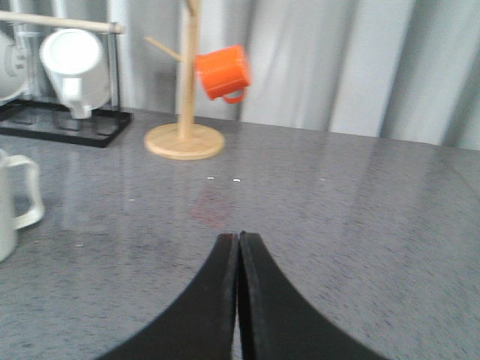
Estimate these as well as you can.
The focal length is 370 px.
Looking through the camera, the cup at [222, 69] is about 0.552 meters away.
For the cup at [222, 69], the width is 0.076 meters.
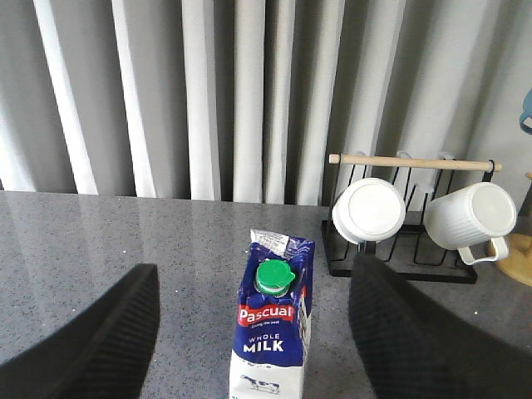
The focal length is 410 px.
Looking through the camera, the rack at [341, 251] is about 0.677 meters away.
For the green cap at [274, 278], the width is 0.032 meters.
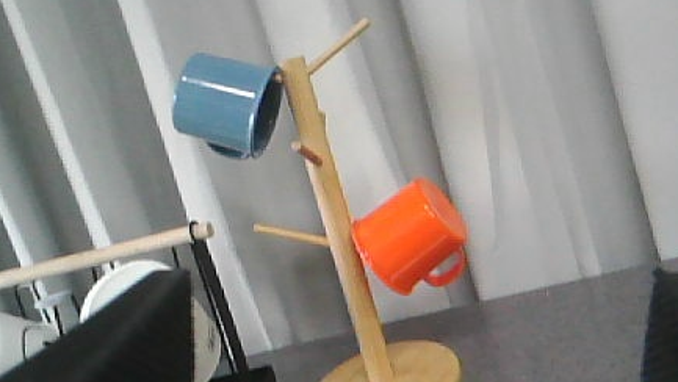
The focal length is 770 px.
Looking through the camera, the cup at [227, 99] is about 0.597 meters away.
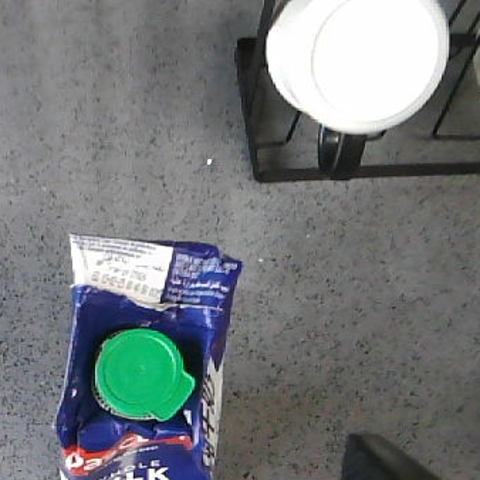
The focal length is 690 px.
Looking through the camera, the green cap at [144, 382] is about 0.244 meters away.
